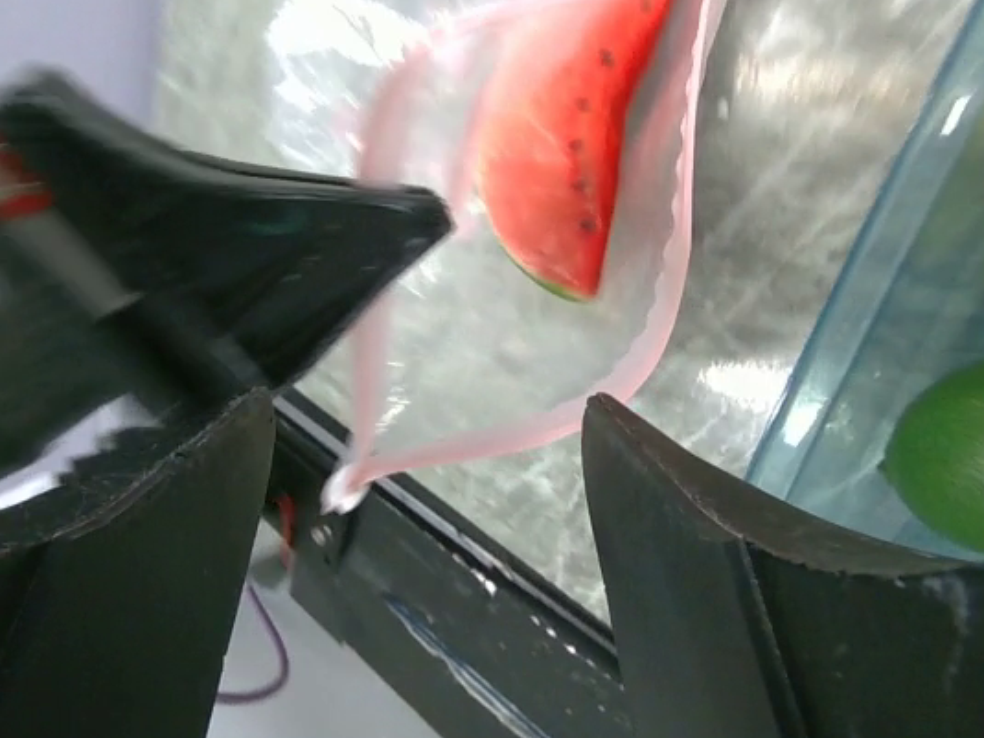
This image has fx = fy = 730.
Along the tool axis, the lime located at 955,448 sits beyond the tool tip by 0.03 meters.
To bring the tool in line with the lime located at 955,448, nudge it right.
